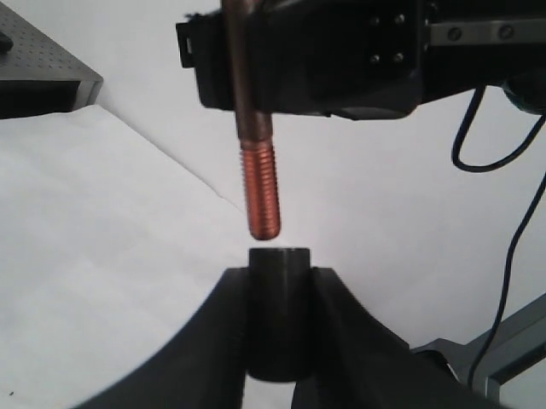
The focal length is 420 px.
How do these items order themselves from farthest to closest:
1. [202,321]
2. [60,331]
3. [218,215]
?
[218,215] → [60,331] → [202,321]

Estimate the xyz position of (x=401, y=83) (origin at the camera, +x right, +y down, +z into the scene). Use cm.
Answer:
(3.5, -2.9, 11.7)

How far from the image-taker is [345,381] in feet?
0.229

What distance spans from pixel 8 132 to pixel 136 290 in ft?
1.106

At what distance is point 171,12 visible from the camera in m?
0.780

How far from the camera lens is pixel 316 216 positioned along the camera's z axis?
0.812 m

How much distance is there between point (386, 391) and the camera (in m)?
0.062

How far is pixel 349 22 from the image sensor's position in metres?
0.114

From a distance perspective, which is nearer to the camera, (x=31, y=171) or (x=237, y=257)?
(x=31, y=171)

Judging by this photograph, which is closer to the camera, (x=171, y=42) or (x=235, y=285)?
(x=235, y=285)

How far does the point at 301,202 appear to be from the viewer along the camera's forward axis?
812 millimetres

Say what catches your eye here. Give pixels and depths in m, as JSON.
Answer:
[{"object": "black sleeve", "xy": [279, 342], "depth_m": 0.105}, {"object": "copper bolt", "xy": [258, 182], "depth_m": 0.110}]

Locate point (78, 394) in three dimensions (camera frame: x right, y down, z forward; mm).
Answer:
(-179, 192, 391)

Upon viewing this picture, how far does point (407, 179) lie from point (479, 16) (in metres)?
0.644

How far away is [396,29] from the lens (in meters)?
0.114

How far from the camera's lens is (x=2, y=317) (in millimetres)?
412
